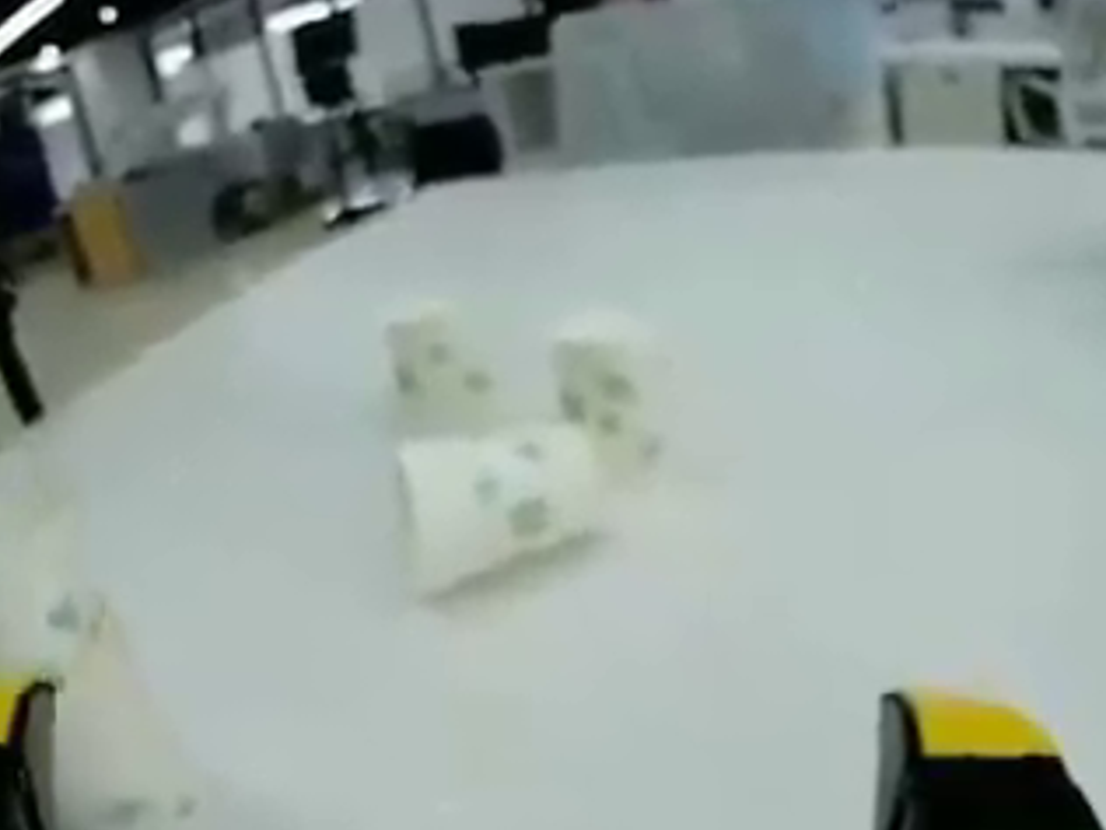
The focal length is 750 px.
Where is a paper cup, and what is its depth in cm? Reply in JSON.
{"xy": [495, 499], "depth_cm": 29.7}
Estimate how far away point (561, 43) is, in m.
1.139
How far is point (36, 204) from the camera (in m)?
5.009
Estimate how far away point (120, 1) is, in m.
4.841
